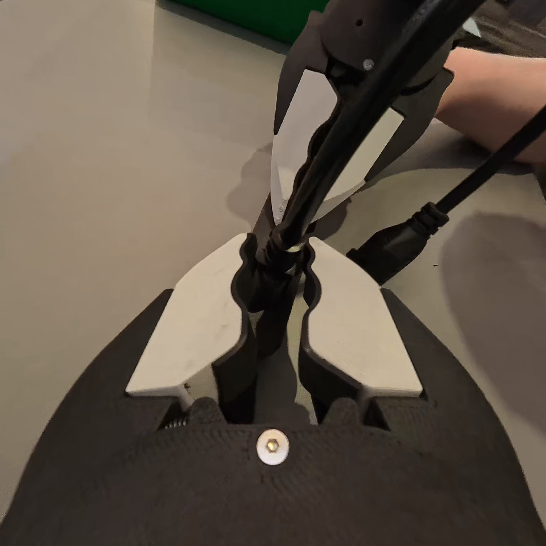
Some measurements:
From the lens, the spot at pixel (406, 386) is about 0.065 meters away.
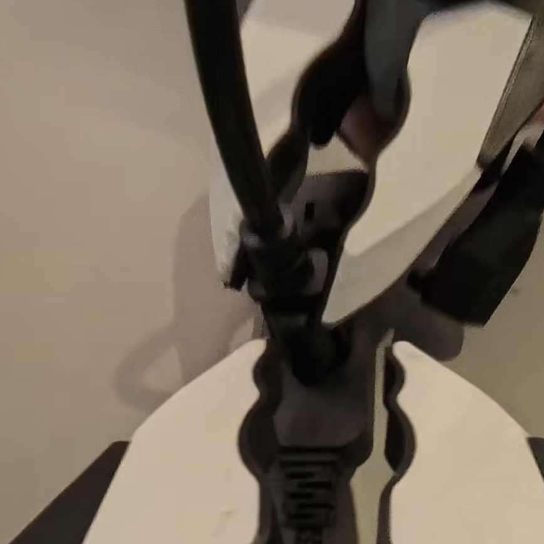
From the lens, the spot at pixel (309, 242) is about 0.225 meters away.
